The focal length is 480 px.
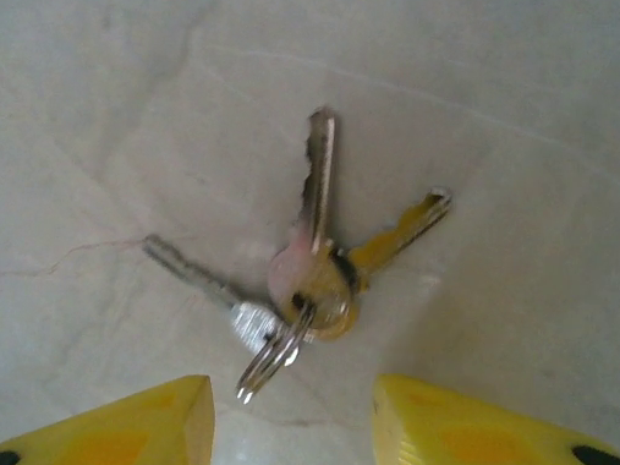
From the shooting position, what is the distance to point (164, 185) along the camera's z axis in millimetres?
92

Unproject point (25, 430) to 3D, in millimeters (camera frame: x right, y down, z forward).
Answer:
(-109, 76, 178)

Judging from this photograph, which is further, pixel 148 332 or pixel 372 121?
pixel 148 332

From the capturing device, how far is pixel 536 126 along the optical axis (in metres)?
0.063

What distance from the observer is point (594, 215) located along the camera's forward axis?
0.066 metres

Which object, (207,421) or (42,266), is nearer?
(207,421)

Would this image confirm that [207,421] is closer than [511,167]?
No

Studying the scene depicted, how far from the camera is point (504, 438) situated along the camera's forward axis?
0.072 meters

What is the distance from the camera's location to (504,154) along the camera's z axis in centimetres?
6.7

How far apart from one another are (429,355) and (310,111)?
4.8 cm

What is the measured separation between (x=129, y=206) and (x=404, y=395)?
2.56 inches

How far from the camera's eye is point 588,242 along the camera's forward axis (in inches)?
2.69

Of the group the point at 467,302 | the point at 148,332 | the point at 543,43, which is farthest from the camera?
the point at 148,332

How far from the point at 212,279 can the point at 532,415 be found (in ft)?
0.211

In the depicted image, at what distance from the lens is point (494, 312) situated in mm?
79

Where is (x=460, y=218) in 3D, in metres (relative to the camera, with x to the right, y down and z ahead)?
(0.022, -0.002, 0.073)

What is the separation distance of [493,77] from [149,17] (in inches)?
2.13

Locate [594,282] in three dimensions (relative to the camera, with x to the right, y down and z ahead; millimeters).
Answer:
(40, 7, 71)

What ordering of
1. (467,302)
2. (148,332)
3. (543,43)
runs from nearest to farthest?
(543,43) < (467,302) < (148,332)

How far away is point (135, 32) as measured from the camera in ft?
0.258

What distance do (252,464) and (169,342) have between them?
4.1cm

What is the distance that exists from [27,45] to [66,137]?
0.019 m

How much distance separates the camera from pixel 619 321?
72mm
